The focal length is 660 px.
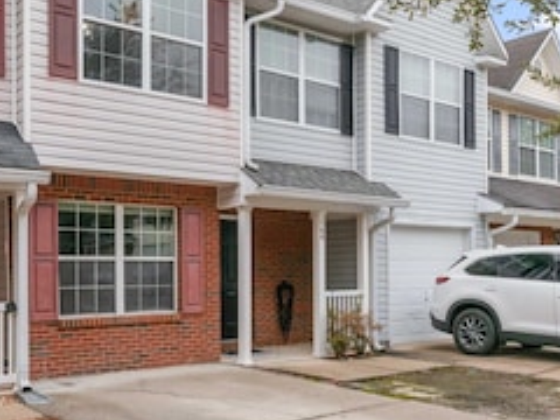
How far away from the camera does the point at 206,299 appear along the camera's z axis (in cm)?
934

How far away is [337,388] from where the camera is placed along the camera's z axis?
7.97 m

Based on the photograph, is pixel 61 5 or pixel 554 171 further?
pixel 554 171

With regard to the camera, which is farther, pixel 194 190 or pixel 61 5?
pixel 194 190

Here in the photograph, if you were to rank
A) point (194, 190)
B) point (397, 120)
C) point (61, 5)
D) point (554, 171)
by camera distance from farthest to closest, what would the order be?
point (554, 171) > point (397, 120) > point (194, 190) > point (61, 5)

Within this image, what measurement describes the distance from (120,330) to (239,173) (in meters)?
2.70

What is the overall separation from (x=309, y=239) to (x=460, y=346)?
10.2ft

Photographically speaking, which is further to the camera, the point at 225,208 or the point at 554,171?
the point at 554,171

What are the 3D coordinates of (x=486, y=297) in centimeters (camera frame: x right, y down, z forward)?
(321, 142, 1086)

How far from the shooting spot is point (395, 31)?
12208 millimetres

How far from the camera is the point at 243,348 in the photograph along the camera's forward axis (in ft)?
31.1

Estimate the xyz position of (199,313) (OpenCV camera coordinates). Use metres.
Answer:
(-1.17, 1.48, 9.23)

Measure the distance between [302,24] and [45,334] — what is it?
648 cm

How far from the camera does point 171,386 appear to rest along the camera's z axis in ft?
25.1

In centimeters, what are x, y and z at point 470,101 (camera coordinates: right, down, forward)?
(367, -210, 1381)

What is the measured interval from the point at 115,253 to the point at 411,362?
4770mm

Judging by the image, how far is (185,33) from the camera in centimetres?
912

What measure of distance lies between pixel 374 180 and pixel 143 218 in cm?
447

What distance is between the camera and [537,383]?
8.66 meters

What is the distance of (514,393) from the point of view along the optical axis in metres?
8.00

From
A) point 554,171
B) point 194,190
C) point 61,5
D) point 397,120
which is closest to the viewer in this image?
point 61,5

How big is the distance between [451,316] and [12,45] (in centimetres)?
791

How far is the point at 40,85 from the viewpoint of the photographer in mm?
7620
